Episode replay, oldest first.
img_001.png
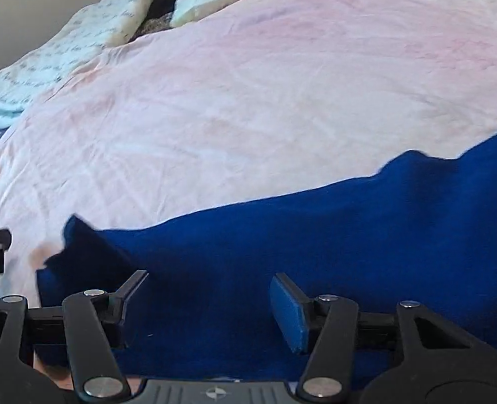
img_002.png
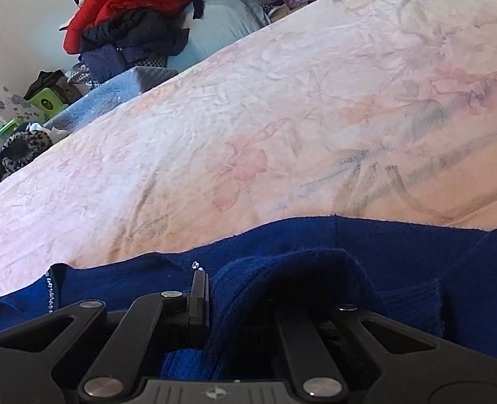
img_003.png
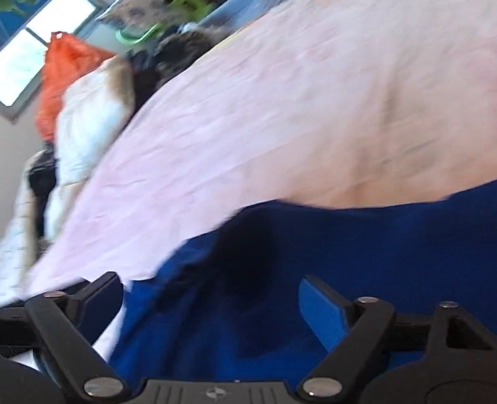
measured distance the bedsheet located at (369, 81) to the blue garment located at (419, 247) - 171 millimetres.
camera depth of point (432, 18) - 274 millimetres.
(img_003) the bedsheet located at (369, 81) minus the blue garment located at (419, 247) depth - 117 millimetres.
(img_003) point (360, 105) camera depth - 286 millimetres.
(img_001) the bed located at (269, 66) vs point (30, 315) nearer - Point (30, 315).
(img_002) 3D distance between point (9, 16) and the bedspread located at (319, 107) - 3015 millimetres.
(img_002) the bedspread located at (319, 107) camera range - 317 millimetres.
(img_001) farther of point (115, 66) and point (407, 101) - Point (115, 66).
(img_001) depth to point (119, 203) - 289 millimetres.
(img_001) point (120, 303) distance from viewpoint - 95 millimetres.
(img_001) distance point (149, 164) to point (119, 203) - 47 millimetres.
